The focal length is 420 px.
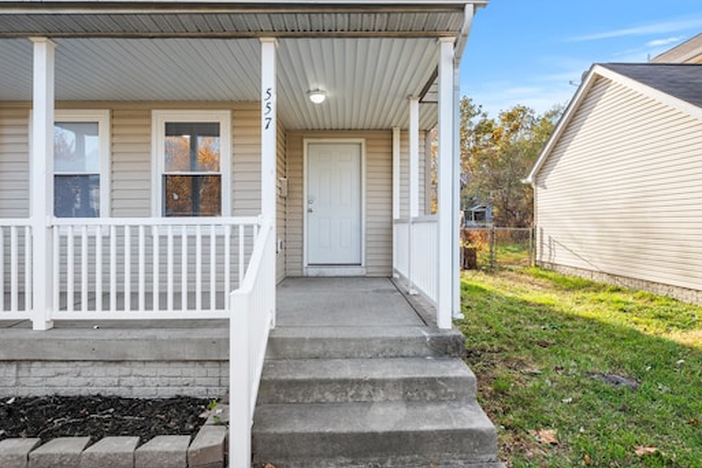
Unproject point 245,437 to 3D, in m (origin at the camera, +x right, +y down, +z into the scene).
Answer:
(-0.54, 1.05, 2.20)

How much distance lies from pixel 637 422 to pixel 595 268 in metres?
7.38

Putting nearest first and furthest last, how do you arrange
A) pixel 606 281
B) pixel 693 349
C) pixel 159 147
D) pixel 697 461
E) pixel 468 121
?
pixel 697 461 → pixel 693 349 → pixel 159 147 → pixel 606 281 → pixel 468 121

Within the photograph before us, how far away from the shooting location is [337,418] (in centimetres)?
253

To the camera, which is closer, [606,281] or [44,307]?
[44,307]

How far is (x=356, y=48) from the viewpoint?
3586 mm

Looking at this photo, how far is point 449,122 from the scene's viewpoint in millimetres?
3340

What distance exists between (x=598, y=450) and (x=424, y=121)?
478 centimetres

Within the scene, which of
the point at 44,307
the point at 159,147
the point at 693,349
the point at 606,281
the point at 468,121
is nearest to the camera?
the point at 44,307

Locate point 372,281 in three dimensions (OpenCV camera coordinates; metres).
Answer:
(0.31, 0.67, 6.00)

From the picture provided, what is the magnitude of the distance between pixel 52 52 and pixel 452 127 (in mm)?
3268

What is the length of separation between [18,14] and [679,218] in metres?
8.96

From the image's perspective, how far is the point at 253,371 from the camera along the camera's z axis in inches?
97.9

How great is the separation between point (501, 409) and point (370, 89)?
3.36 m

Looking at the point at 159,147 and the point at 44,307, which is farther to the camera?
the point at 159,147

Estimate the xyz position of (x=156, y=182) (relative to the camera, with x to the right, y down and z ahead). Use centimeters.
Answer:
(-229, -61, 496)

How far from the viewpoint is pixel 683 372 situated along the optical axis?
11.7 ft

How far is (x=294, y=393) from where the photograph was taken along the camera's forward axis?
2.75 meters

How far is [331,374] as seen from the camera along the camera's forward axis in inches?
111

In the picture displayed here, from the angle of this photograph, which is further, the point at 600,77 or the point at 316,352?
the point at 600,77

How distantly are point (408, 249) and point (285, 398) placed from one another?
255 centimetres

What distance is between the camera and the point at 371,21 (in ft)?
10.3

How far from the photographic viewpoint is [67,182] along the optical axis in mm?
4910
